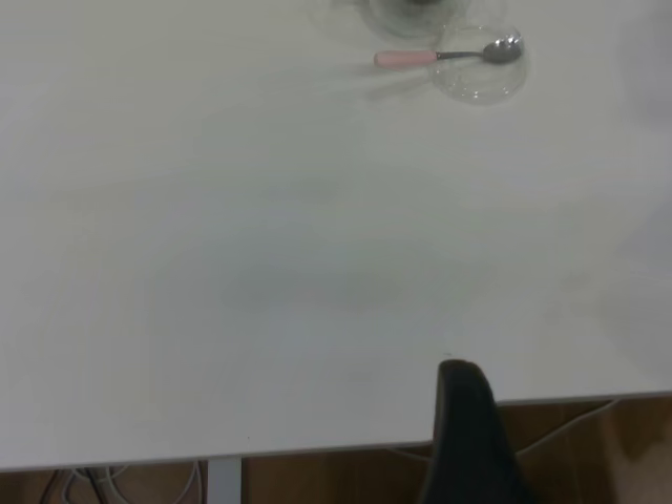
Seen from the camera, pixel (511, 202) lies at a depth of 52.3 centimeters.
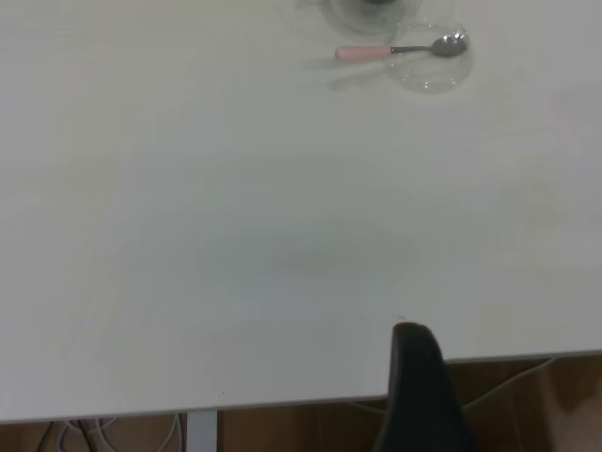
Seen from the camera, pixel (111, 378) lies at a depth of 44.9 centimeters.
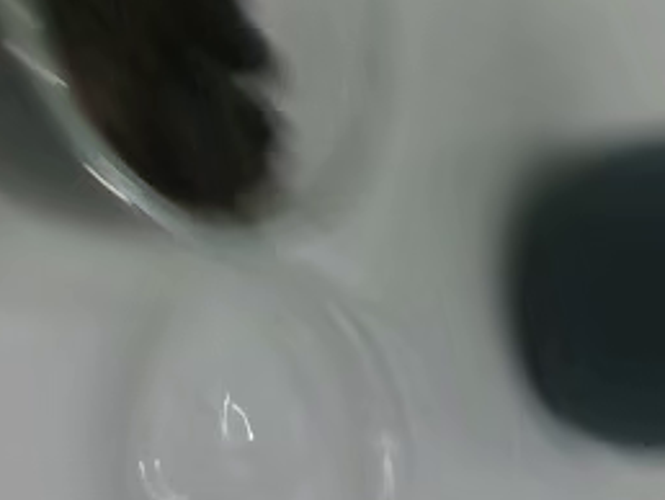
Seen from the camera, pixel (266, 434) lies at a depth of 35.6 centimeters.
